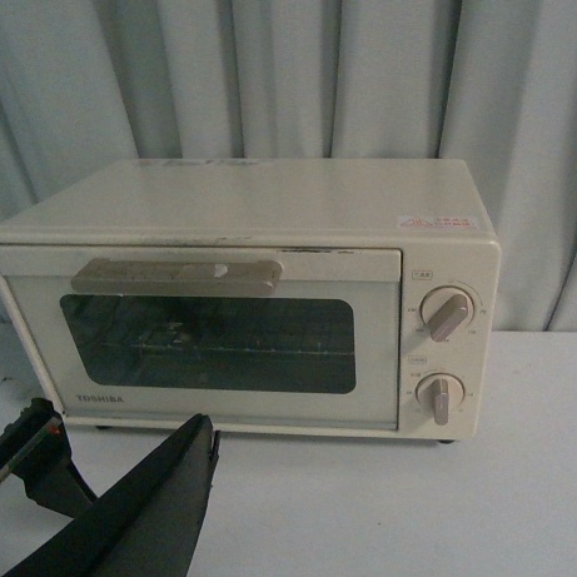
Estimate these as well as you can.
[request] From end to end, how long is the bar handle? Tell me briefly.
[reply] Looks like 13.4 cm.
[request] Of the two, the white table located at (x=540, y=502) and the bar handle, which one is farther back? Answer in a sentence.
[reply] The white table is further away.
